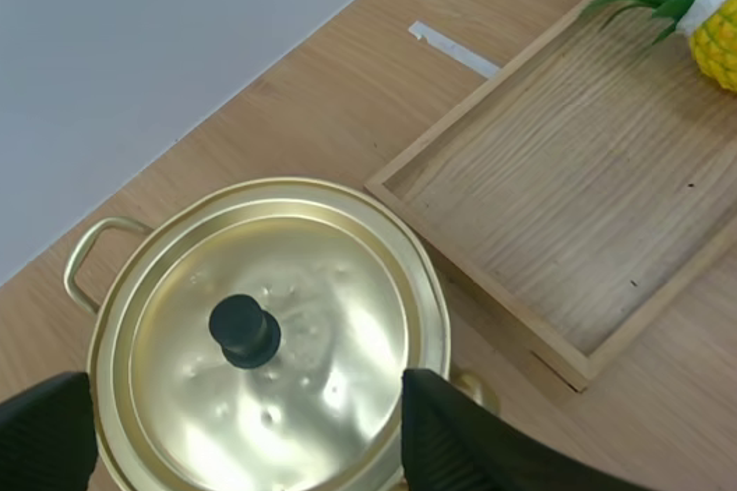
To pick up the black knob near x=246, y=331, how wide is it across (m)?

0.023 m.

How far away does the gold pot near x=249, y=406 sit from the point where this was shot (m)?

0.232 m.

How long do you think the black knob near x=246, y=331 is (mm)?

33 mm.

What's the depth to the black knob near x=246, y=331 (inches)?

8.6 in.

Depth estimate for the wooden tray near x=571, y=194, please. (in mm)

308 mm.

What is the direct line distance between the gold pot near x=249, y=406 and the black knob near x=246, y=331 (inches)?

1.4 in.

